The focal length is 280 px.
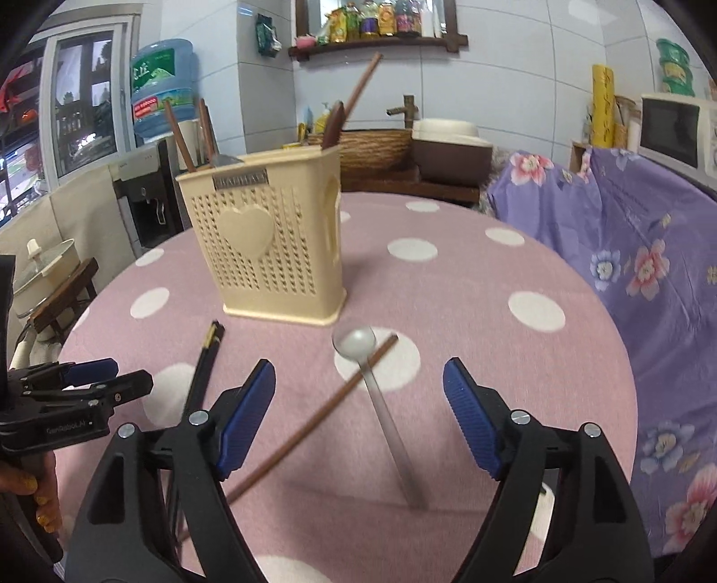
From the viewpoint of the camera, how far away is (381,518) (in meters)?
0.117

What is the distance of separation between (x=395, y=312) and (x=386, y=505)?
0.180 m

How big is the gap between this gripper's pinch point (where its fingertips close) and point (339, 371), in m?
0.090

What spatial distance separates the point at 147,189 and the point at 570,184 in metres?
1.368

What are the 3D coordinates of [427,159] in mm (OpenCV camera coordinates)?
(184, -351, 669)

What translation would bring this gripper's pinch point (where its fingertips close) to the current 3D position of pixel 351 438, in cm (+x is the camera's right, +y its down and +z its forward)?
(-0.7, 6.2, 3.5)

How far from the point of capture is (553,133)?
0.820 meters

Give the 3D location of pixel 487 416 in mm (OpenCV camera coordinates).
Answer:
(40, 40, 73)

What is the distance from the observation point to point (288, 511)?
0.395ft

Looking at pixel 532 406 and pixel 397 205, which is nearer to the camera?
pixel 532 406

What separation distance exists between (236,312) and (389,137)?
2.296ft

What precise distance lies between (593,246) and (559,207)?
204 mm

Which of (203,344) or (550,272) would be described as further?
(550,272)

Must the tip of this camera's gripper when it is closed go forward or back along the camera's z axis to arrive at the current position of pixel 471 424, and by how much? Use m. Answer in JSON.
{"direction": "back", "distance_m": 0.047}

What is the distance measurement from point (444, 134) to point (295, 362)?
0.651m

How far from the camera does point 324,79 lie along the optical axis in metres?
0.970

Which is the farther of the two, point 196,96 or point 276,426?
point 196,96

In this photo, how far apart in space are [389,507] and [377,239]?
35.4cm

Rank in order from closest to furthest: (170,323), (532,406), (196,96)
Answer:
(532,406)
(170,323)
(196,96)

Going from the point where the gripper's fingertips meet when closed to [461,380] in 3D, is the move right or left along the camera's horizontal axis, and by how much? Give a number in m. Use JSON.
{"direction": "right", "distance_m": 0.037}

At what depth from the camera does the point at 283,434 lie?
166 millimetres

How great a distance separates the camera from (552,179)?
1.847 feet

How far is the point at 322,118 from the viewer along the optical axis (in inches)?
40.49

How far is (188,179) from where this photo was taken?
18.7cm

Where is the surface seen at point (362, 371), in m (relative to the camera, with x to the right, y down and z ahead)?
(0.002, 0.064, 0.210)

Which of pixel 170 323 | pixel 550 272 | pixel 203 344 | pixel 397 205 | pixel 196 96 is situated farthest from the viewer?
pixel 196 96

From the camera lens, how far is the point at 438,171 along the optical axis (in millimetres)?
674
